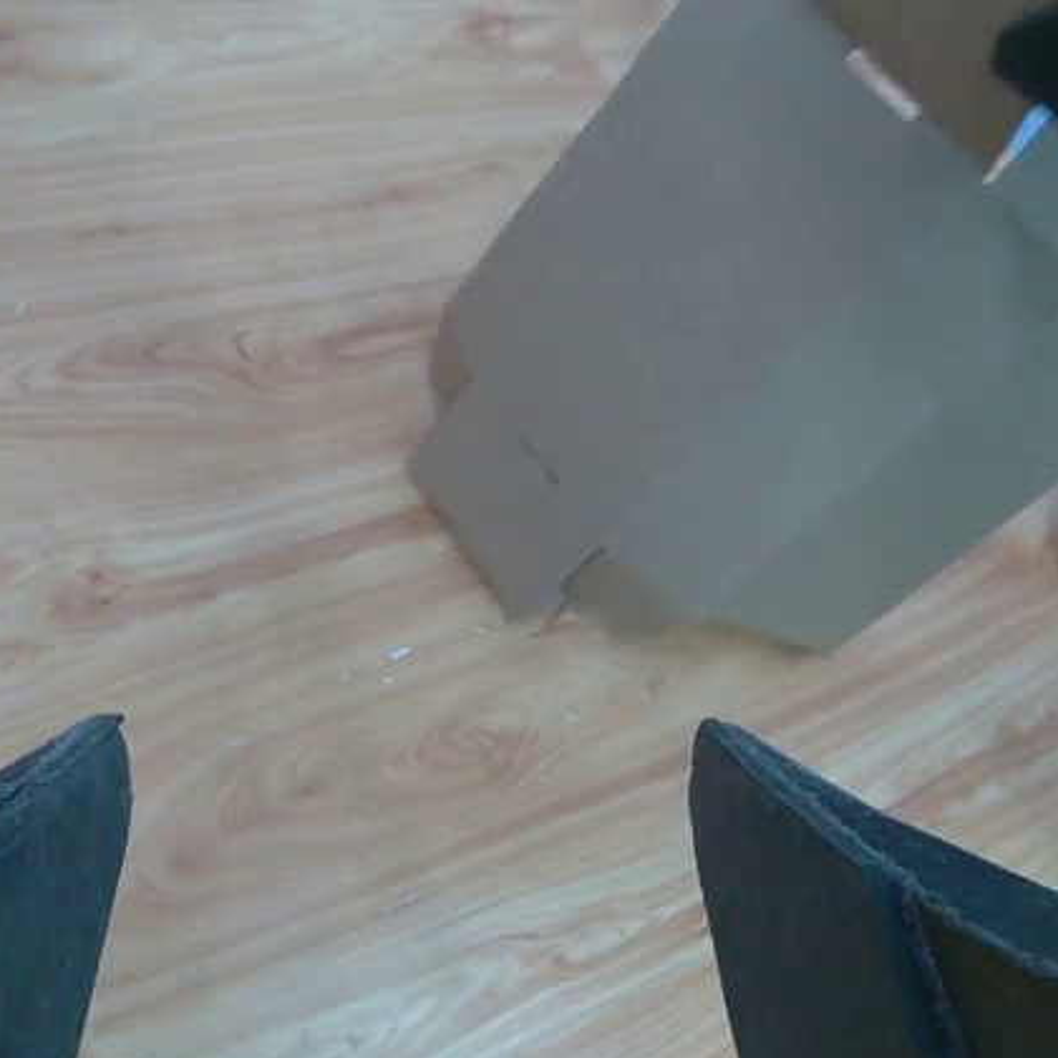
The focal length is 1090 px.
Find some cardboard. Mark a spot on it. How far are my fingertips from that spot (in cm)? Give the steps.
Where the fingertips would meet: pixel (407, 743), depth ≈ 14.9 cm
Cardboard: pixel (787, 364), depth ≈ 36.1 cm
Forward = object depth - fingertip depth = 36.1 - 14.9 = 21.2 cm
Right of the fingertips ≈ 12.4 cm
Down from the fingertips ≈ -10.1 cm
Total distance = √(forward² + right² + down²) = √(21.2² + 12.4² + (-10.1)²) = 26.6 cm
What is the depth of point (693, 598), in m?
0.43
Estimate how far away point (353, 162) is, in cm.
55.4
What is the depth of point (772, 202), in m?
0.35
